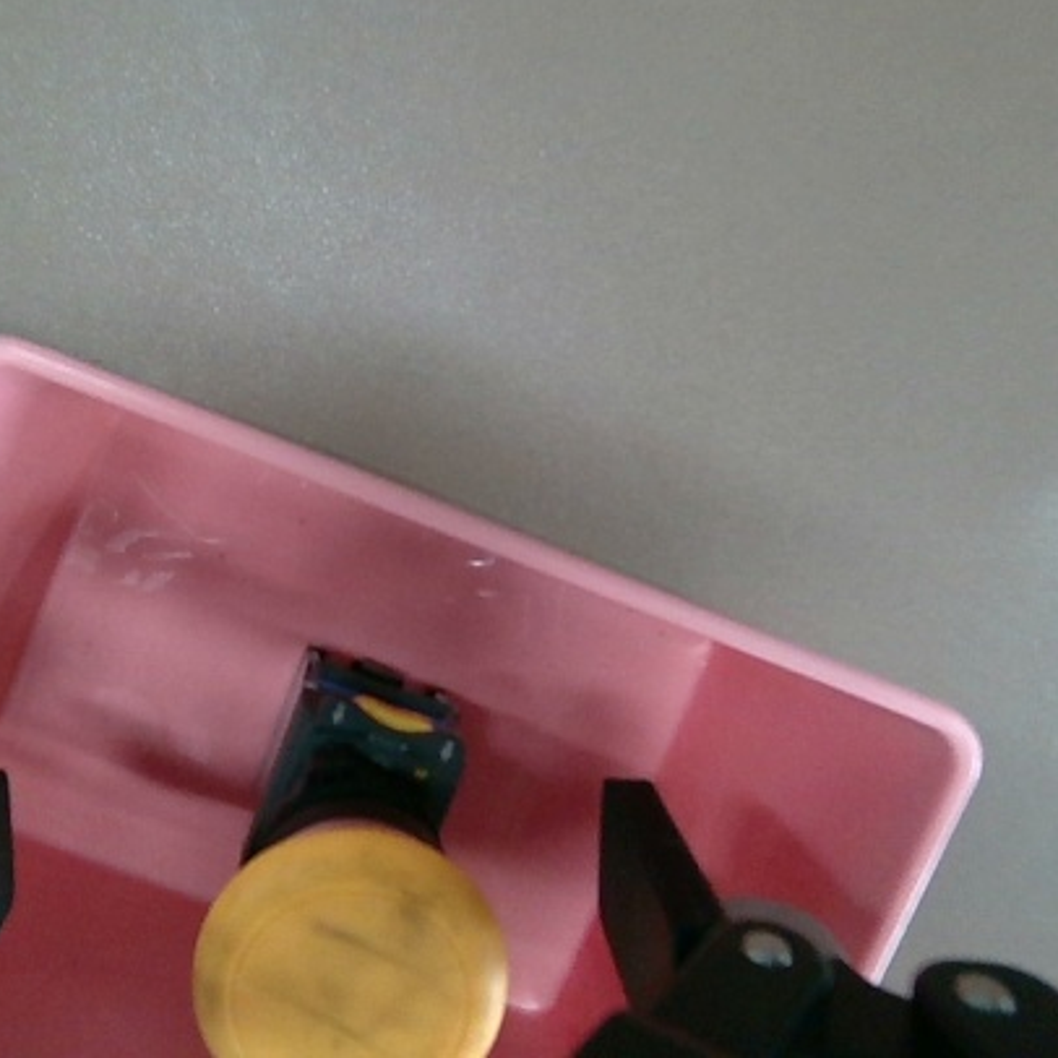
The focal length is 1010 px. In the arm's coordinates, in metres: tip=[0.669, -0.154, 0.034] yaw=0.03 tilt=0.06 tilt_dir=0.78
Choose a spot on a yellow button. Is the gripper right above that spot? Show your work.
Yellow button: pixel (350, 942)
Spot straight below the gripper: (315, 803)
Error right in the picture ≈ 0.005 m
Error up in the picture ≈ 0.002 m
Picture right, in the arm's axes = (cos(yaw), sin(yaw)) = (cos(0.03), sin(0.03)) = (1.000, 0.030)
Picture up, in the arm's axes = (-sin(yaw), cos(yaw)) = (-0.030, 1.000)
Move = error right × picture right + error up × picture up = 0.005 × (1.000, 0.030) + 0.002 × (-0.030, 1.000) = (0.005, 0.002) m
New position = tip + move = (0.669, -0.154) + (0.005, 0.002) = (0.674, -0.152) m
Distance to move = √(0.005² + 0.002²) = 0.005 m
Lined up (within 0.02 m)? 0.005 < 0.02, so yes
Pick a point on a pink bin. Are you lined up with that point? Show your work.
Pink bin: pixel (110, 564)
Spot straight below the gripper: (315, 803)
Error right in the picture ≈ -0.039 m
Error up in the picture ≈ 0.034 m
Picture right, in the arm's axes = (cos(yaw), sin(yaw)) = (cos(0.03), sin(0.03)) = (1.000, 0.030)
Picture up, in the arm's axes = (-sin(yaw), cos(yaw)) = (-0.030, 1.000)
Move = error right × picture right + error up × picture up = -0.039 × (1.000, 0.030) + 0.034 × (-0.030, 1.000) = (-0.040, 0.033) m
New position = tip + move = (0.669, -0.154) + (-0.040, 0.033) = (0.629, -0.121) m
Distance to move = √((-0.040)² + 0.033²) = 0.052 m
Lined up (within 0.02 m)? 0.052 ≥ 0.02, so no
